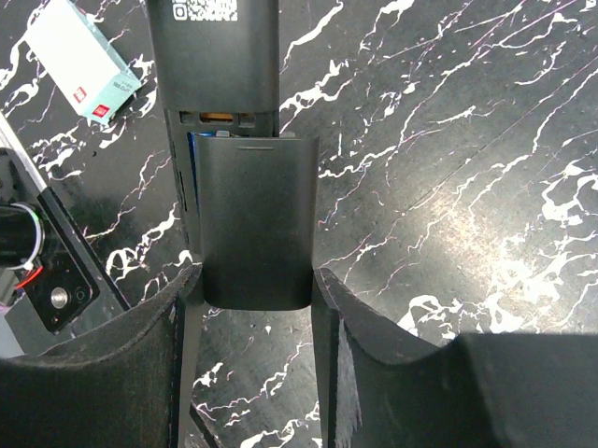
In the depth comparison of point [365, 49] and point [268, 245], the closer one is point [268, 245].
Between point [295, 246] and point [103, 286], the one more in the foreground is point [295, 246].
Of point [527, 66] and point [359, 333], the one with the larger depth is point [527, 66].
